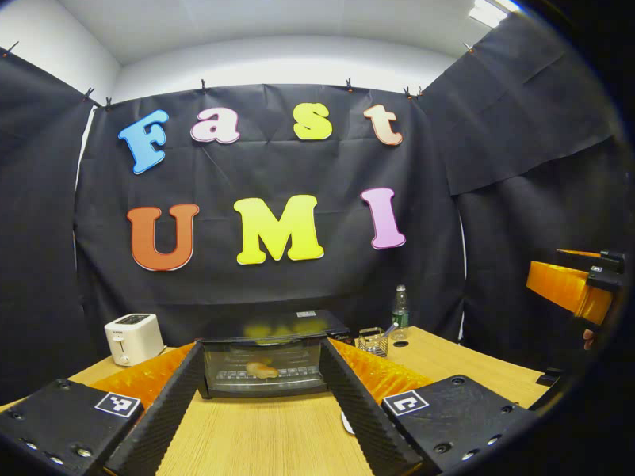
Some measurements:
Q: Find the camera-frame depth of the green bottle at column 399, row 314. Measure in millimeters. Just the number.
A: 753
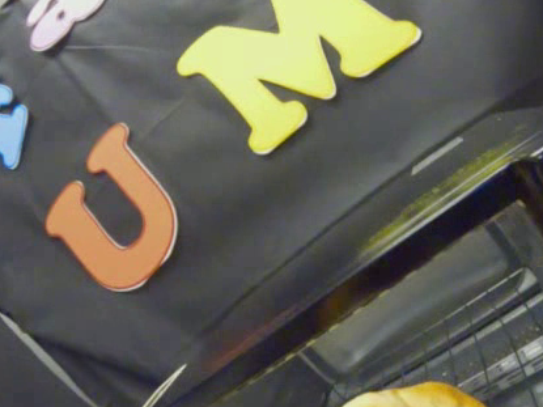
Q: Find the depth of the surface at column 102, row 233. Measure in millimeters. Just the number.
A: 798
